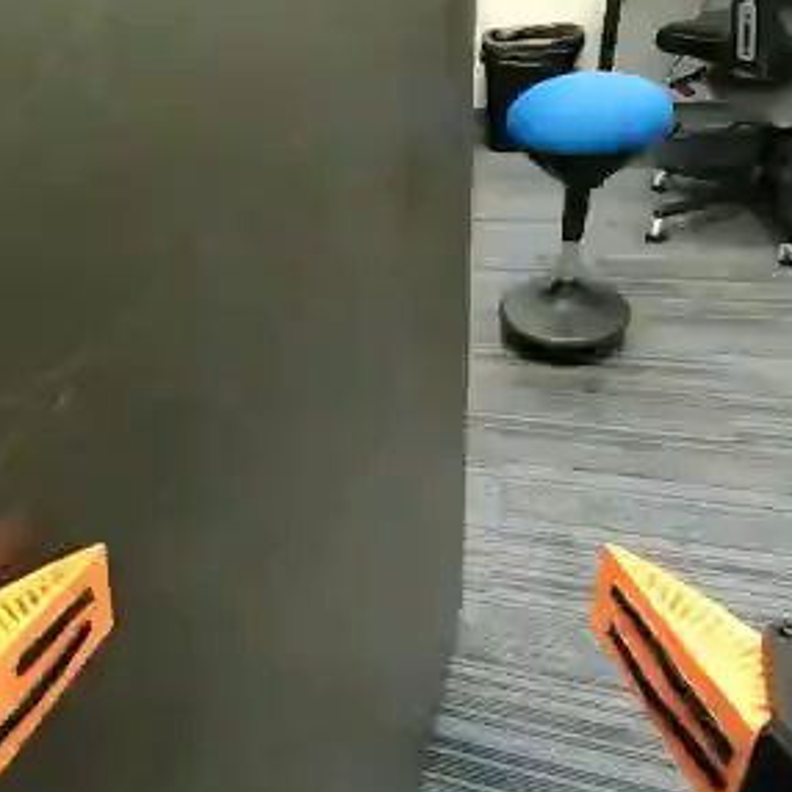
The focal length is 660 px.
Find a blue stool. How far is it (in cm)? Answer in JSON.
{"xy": [580, 126], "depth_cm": 125.8}
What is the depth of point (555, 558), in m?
1.19
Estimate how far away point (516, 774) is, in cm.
92.9
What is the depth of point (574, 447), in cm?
139.9
